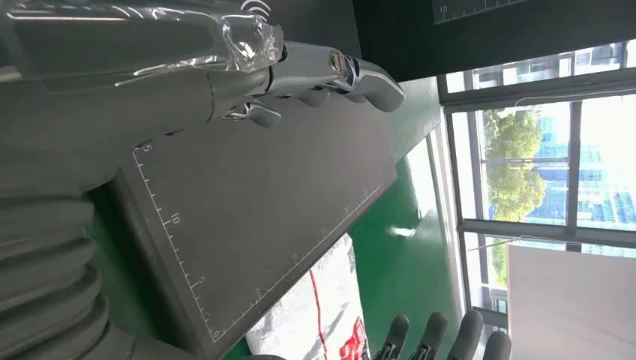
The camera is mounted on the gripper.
Input: please estimate depth for point (127, 323)
Use cm. Just the number.
Output: 19.2
